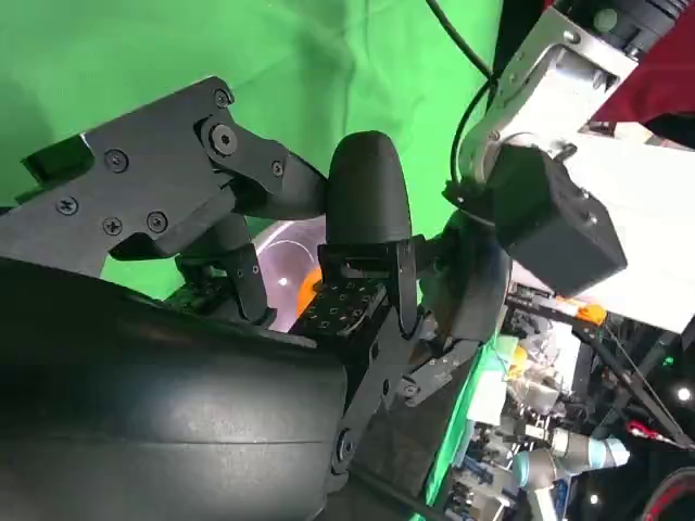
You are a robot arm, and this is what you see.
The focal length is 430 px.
Input: how far away is the point at column 594, row 46 from the camera in this shot
Roughly is fine.
Output: 206 millimeters or so.
